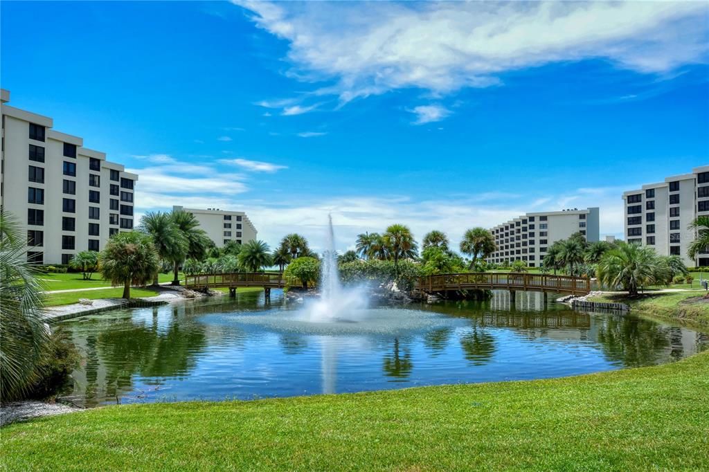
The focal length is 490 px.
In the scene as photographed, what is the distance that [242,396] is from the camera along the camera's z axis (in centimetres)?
1398

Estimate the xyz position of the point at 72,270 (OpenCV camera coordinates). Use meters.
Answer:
(-36.89, 4.48, 63.91)

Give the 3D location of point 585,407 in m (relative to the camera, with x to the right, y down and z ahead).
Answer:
(4.56, 3.39, 9.66)

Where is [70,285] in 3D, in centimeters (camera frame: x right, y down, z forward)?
(-2844, 497, 4903)

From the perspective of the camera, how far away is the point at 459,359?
781 inches

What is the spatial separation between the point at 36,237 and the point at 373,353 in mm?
57771

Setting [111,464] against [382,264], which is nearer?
[111,464]

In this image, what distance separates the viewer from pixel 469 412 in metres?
9.61

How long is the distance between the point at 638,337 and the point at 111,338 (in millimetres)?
27531

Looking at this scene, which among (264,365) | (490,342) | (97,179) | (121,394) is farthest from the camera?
(97,179)

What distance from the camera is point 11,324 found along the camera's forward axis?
10477mm

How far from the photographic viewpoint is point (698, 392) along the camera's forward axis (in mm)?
10422

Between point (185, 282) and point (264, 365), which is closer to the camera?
point (264, 365)

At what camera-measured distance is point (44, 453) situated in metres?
7.64

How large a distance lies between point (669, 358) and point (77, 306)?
36.4m

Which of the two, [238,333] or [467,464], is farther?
[238,333]

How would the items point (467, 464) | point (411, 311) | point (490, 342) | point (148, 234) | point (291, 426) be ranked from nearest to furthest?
point (467, 464) < point (291, 426) < point (490, 342) < point (411, 311) < point (148, 234)

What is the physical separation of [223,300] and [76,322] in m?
23.5

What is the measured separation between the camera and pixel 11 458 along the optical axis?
7.47m

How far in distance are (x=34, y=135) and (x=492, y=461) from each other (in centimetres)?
7099

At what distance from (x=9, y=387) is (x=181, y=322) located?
69.1 ft

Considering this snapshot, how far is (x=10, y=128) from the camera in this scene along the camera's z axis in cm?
5850

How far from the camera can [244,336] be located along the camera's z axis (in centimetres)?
2572
